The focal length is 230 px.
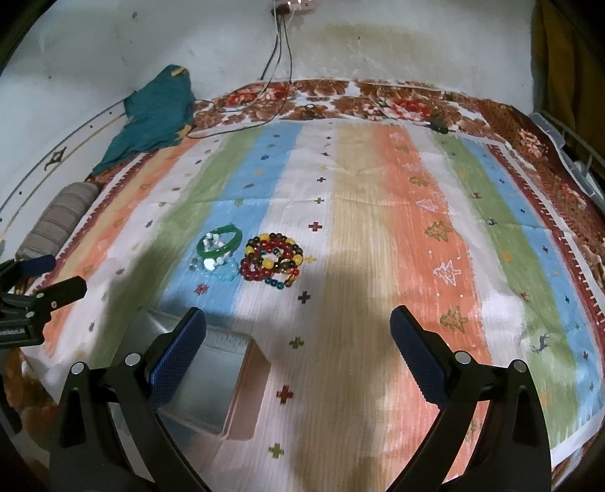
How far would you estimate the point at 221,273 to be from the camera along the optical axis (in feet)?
1.01

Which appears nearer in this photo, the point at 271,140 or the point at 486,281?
the point at 486,281

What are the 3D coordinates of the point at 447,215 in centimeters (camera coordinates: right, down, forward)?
(24.1, -5.2, 33.0)

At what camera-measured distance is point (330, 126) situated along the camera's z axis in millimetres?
602

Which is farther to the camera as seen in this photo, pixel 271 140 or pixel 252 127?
pixel 252 127

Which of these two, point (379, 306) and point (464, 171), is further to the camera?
point (464, 171)

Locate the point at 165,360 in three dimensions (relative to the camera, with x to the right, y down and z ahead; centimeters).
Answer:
(-4.9, 4.1, 6.6)

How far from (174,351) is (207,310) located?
21.0cm

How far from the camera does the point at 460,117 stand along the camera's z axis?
59.0 centimetres

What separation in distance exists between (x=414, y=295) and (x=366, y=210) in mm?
153

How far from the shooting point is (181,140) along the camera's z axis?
693mm

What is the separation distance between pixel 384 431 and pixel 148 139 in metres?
1.04

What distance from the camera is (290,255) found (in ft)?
1.01

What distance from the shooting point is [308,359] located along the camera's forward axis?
21.5 centimetres

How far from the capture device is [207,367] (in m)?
0.15

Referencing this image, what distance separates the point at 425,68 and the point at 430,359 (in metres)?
1.07

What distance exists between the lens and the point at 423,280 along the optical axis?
0.26m
